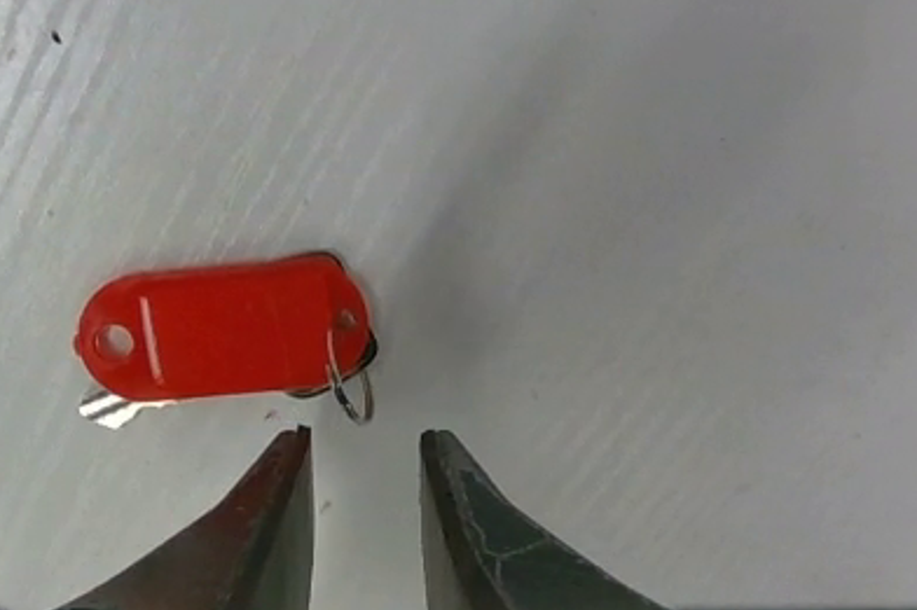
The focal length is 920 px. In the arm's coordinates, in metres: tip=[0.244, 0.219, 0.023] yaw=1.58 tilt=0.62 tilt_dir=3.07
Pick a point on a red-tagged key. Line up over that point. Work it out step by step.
Red-tagged key: pixel (281, 323)
Where the gripper would land: (363, 418)
Gap right in the picture: about -0.014 m
Gap up in the picture: about 0.019 m
Picture right, in the arm's axes = (cos(yaw), sin(yaw)) = (cos(1.58), sin(1.58)) = (-0.009, 1.000)
Picture up, in the arm's axes = (-sin(yaw), cos(yaw)) = (-1.000, -0.009)
Move = gap right * picture right + gap up * picture up = -0.014 * (-0.009, 1.000) + 0.019 * (-1.000, -0.009) = (-0.019, -0.014) m
Target = tip + move = (0.244, 0.219) + (-0.019, -0.014) = (0.225, 0.205) m
Length of the move = sqrt((-0.019)^2 + (-0.014)^2) = 0.024 m
Lined up to begin with (within 0.02 m)? 0.024 >= 0.02, so no
